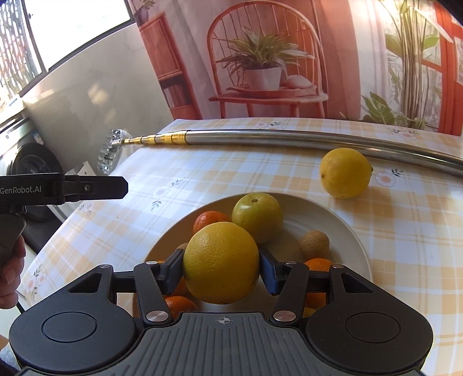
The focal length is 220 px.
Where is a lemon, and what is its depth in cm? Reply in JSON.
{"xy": [220, 257], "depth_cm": 11.5}
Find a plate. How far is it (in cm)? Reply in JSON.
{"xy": [303, 214], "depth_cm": 19.7}
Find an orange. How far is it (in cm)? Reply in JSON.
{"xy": [177, 304], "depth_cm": 14.5}
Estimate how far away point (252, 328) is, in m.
0.051
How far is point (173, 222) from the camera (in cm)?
26.6
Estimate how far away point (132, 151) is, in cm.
55.5
